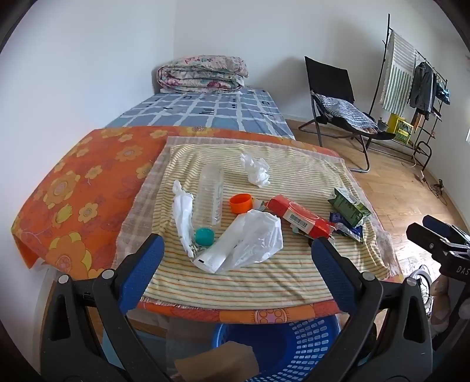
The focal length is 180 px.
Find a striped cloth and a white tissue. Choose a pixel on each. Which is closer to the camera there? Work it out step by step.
Striped cloth: pixel (286, 280), depth ≈ 26.9 cm
White tissue: pixel (257, 169), depth ≈ 43.0 cm
Depths: 26.9 < 43.0
Closer to the camera: striped cloth
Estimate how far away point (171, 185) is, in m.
0.40
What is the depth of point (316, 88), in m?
1.32
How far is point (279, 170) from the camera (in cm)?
50.0
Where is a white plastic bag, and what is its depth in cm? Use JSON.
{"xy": [183, 199], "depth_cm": 30.8}
